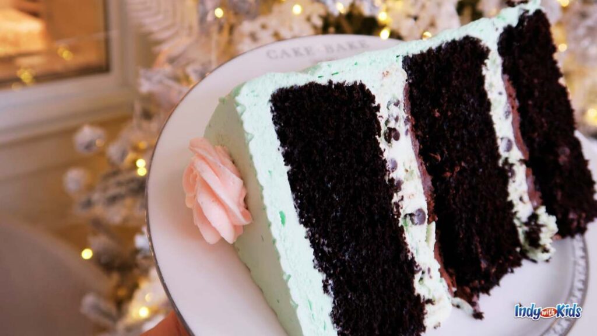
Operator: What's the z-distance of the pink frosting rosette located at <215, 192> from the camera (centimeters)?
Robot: about 18.6 centimeters
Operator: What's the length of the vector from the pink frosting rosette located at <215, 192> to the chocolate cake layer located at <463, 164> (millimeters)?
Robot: about 94 millimeters
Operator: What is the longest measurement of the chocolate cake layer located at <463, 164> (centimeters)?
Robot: about 10.2 centimeters
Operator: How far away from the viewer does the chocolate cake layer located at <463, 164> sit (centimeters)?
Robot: about 22.0 centimeters
